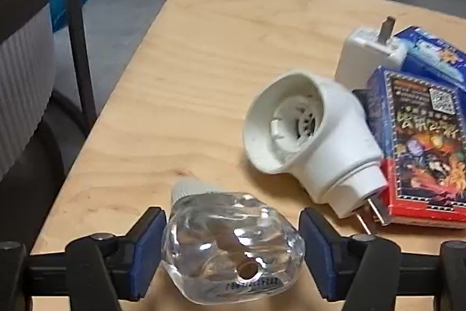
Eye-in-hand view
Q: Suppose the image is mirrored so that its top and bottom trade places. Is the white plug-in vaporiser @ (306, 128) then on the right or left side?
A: right
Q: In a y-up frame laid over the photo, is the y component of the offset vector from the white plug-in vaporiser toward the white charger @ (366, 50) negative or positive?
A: positive
